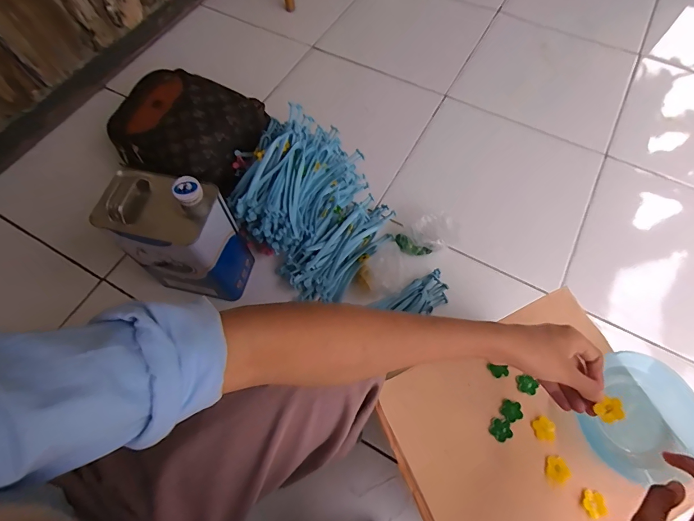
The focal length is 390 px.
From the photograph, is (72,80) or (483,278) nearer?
(483,278)

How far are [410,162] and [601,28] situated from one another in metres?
0.853

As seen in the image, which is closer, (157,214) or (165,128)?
(157,214)

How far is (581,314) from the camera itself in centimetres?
50.5

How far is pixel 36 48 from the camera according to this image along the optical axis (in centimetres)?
79.8

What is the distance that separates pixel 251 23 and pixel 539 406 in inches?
44.62

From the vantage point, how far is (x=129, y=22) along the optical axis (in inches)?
36.46

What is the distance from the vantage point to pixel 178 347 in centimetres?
23.0

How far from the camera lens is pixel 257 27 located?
3.438ft

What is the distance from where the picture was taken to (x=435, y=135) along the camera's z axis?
0.917m

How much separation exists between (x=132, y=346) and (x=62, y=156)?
0.903 m

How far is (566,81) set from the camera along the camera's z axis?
1.259 m

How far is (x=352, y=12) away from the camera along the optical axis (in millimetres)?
1056

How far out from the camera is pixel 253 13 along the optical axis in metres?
1.079

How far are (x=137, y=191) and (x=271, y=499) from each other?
1.699 feet

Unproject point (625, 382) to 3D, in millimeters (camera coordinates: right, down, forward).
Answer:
(308, 134, 436)

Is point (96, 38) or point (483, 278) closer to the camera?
point (483, 278)

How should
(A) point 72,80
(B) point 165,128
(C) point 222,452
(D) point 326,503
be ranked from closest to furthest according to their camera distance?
(C) point 222,452, (D) point 326,503, (B) point 165,128, (A) point 72,80

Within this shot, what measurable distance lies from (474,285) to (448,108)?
452mm

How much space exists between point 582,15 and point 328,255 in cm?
113.5

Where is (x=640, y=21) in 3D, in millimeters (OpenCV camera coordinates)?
(875, -713, 1137)

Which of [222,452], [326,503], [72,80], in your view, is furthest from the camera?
[72,80]

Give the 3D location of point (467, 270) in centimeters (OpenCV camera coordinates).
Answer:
(23.3, 1.8, 75.5)
